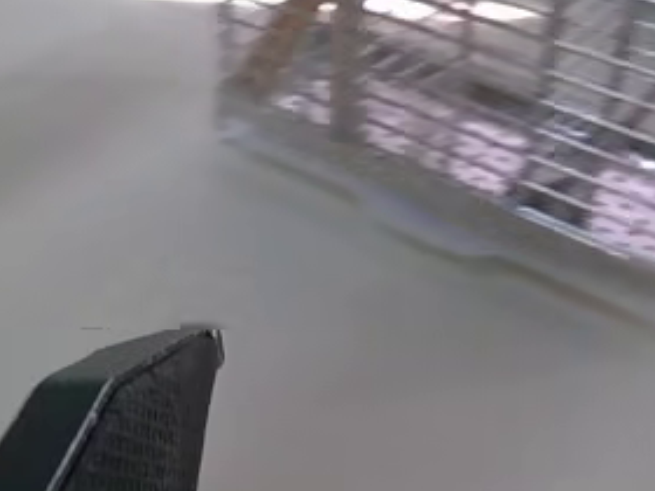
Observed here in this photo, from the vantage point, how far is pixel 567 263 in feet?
1.052

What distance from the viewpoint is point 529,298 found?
31.5 centimetres

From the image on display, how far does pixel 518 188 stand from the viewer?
33.1cm

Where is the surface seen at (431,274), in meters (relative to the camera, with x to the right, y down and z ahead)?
(0.037, 0.011, 0.323)

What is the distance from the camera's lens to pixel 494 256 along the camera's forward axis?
33.0cm

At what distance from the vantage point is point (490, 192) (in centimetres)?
32.2

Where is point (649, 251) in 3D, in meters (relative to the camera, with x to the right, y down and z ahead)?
(0.113, 0.002, 0.316)

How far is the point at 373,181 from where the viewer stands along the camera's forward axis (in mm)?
349

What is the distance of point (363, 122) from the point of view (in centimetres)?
35.3

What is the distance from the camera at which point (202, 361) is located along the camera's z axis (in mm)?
101

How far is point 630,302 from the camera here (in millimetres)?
309

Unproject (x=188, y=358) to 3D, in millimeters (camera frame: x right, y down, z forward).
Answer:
(-14, 12, 96)
